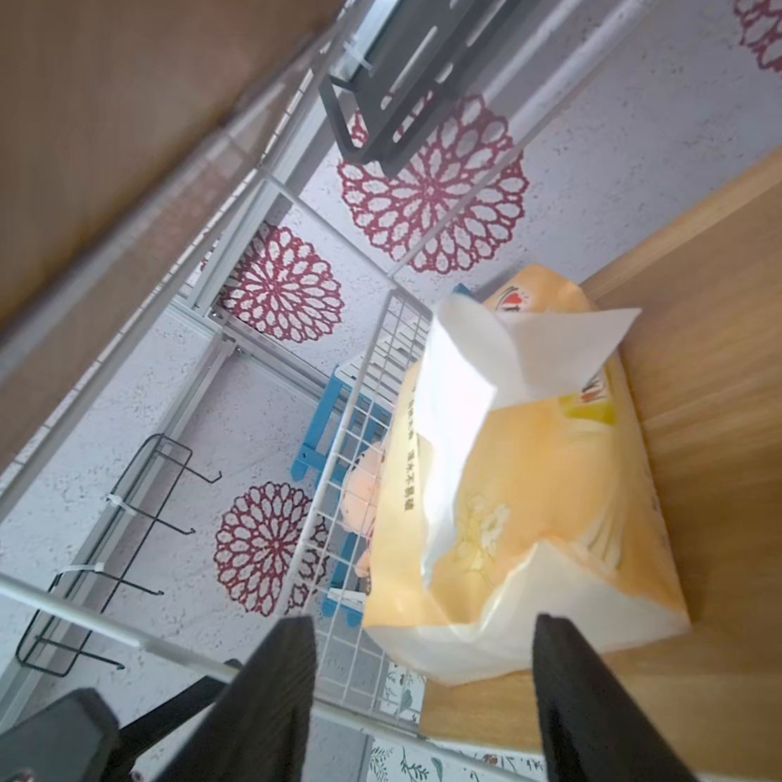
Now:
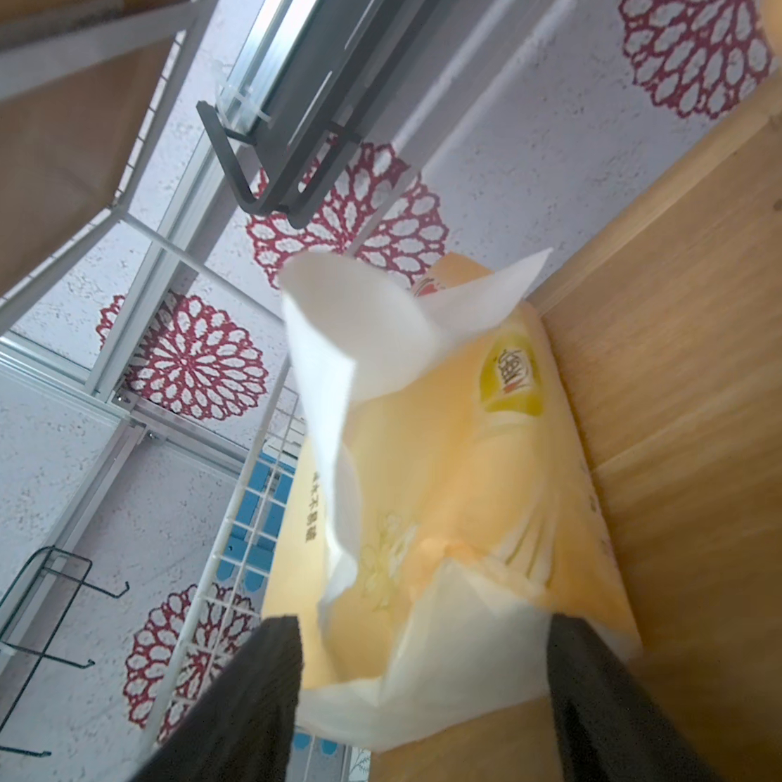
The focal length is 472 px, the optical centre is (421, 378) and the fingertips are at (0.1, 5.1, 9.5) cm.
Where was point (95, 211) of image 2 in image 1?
[247, 171]
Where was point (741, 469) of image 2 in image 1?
[751, 438]
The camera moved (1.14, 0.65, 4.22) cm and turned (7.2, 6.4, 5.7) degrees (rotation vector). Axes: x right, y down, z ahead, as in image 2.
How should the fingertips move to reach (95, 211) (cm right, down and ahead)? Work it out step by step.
Same point in image 1: (247, 171)
Lens distortion: small
Corrected for the turn = (247, 171) rotated by (-7.2, -6.4, -5.7) degrees = (176, 251)
Parallax in x = 176 − 95 = 81 px
Pixels from centre = 176 − 421 = -245 px
Depth = (focal length × move right − pixels from centre × move ahead) ÷ parallax = (472 × 1.14 − (-245) × 4.22) ÷ 81 = (538.08 − (-1033.9)) ÷ 81 = 1571.98 ÷ 81 = 19.4 cm
Right of the camera ≈ -13.5 cm
Down from the camera ≈ -6.4 cm
From the fingertips = (right, down, depth) − fingertips = (-13.5, -6.4, 19.4) − (0.1, 5.1, 9.5) = (-13.6, -11.5, 9.9) cm
Is that point where the fingertips would close? no
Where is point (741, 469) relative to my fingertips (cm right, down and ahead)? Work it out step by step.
Same point in image 1: (751, 438)
Lens distortion: small
Corrected for the turn = (751, 438) rotated by (-7.2, -6.4, -5.7) degrees = (690, 464)
Parallax in x = 690 − 741 = -51 px
Pixels from centre = 690 − 421 = 269 px
Depth = (focal length × move right − pixels from centre × move ahead) ÷ parallax = (472 × 1.14 − 269 × 4.22) ÷ (-51) = (538.08 − 1135.18) ÷ (-51) = -597.1 ÷ (-51) = 11.7 cm
Right of the camera ≈ 7.9 cm
Down from the camera ≈ 2.1 cm
From the fingertips = (right, down, depth) − fingertips = (7.9, 2.1, 11.7) − (0.1, 5.1, 9.5) = (7.8, -3.0, 2.2) cm
Is that point where the fingertips would close? no
